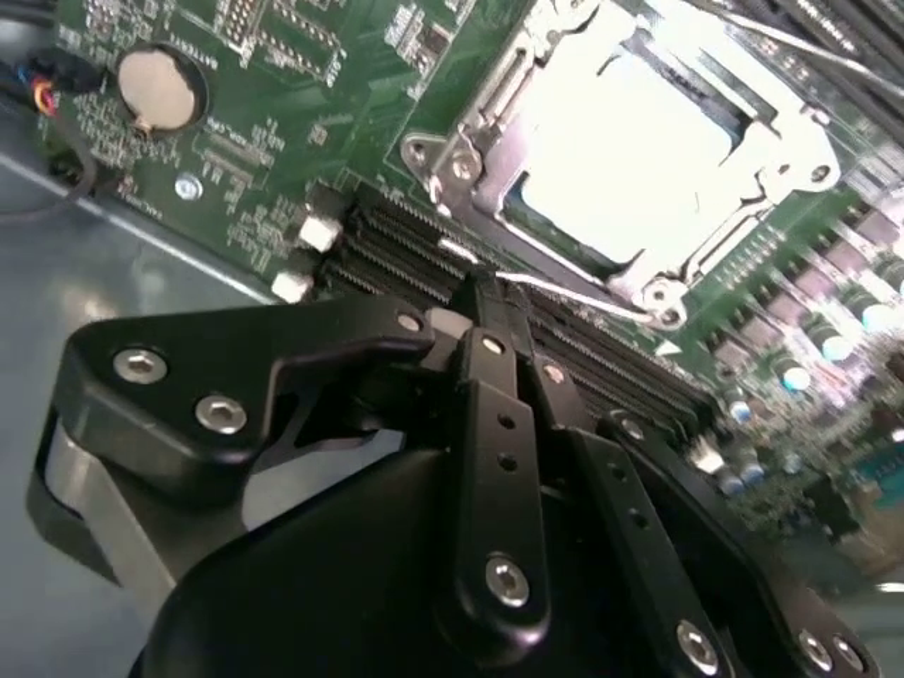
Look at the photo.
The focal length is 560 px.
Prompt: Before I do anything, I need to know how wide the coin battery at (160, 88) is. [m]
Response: approximately 0.023 m

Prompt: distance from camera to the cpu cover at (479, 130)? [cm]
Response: approximately 14.5 cm

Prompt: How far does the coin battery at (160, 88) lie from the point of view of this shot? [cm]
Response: approximately 14.5 cm

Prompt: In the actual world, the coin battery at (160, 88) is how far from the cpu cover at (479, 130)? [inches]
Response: approximately 3.3 in

